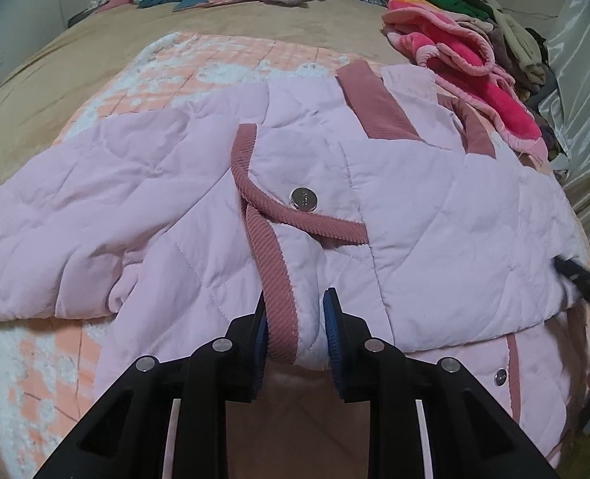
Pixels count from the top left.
closest to lens, the spot at (231, 281) or the spot at (107, 144): The spot at (231, 281).
distance from camera to the spot at (302, 206): 125 mm.
the spot at (140, 241)/the spot at (323, 441) farther from lens: The spot at (140, 241).
farther one between the spot at (182, 112) and the spot at (324, 298): The spot at (182, 112).
distance from the spot at (140, 241) to the spot at (107, 144): 103 mm.
Euclidean distance the spot at (302, 206) to the spot at (324, 298): 46 mm.
